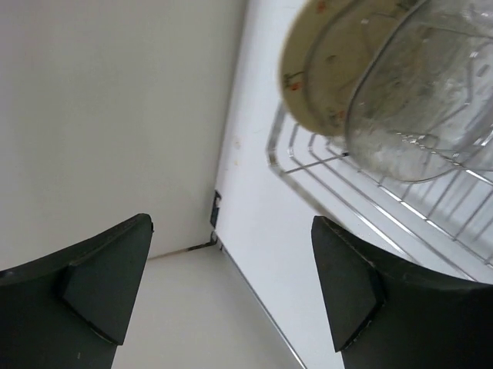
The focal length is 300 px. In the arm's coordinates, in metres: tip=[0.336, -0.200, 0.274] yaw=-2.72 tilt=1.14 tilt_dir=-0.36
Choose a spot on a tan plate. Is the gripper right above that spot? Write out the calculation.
Tan plate: at (336, 36)
Spot straight below the gripper: (463, 177)
Offset right in the picture ≈ -0.062 m
Offset up in the picture ≈ 0.122 m
Picture right, in the arm's axes = (cos(yaw), sin(yaw)) = (cos(-2.72), sin(-2.72)) = (-0.912, -0.409)
Picture up, in the arm's axes = (-sin(yaw), cos(yaw)) = (0.409, -0.912)
Move = offset right * picture right + offset up * picture up = -0.062 * (-0.912, -0.409) + 0.122 * (0.409, -0.912) = (0.106, -0.086) m
Goal = tip + move = (0.336, -0.200) + (0.106, -0.086) = (0.442, -0.286) m
Length of the move = sqrt(0.106^2 + (-0.086)^2) = 0.136 m
Lined up (within 0.02 m)? 0.136 >= 0.02, so no
